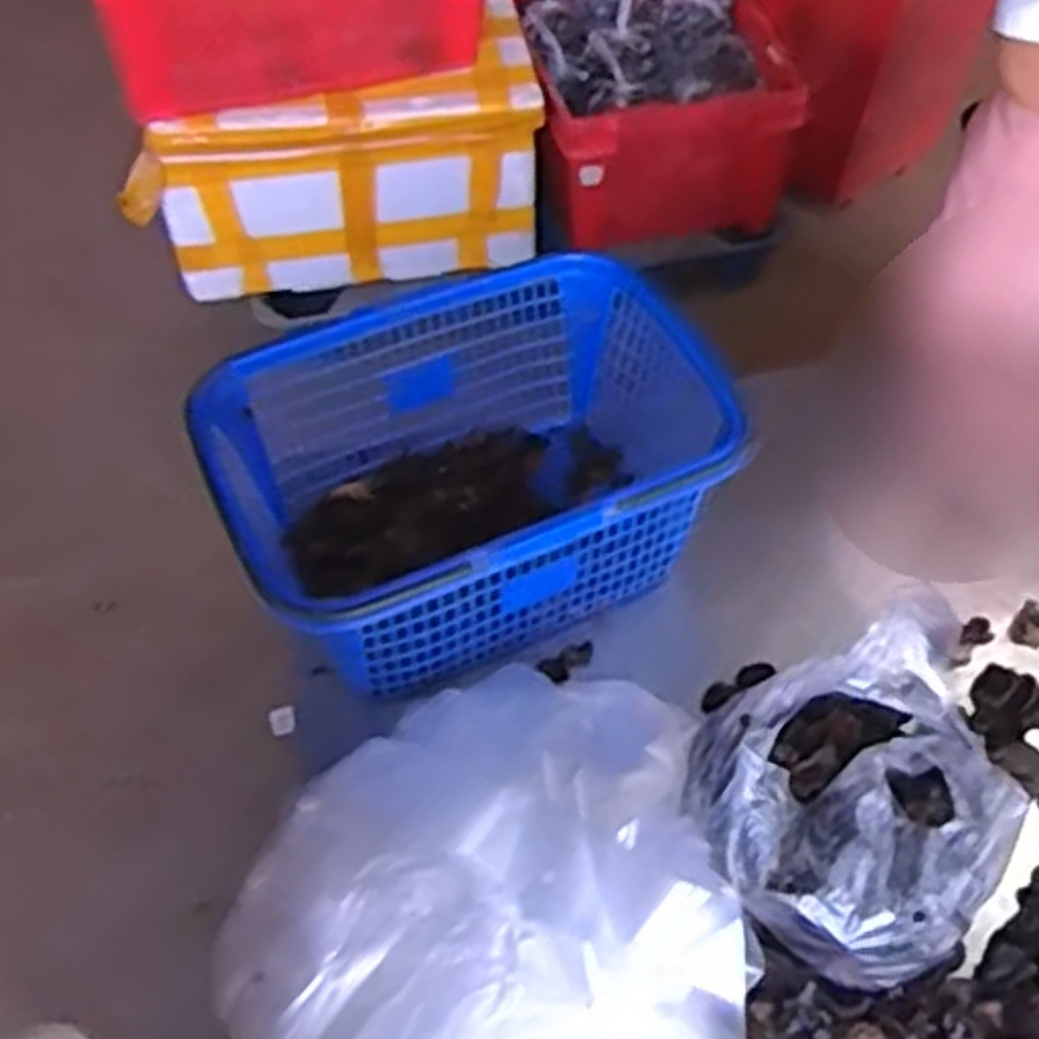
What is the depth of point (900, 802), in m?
0.687
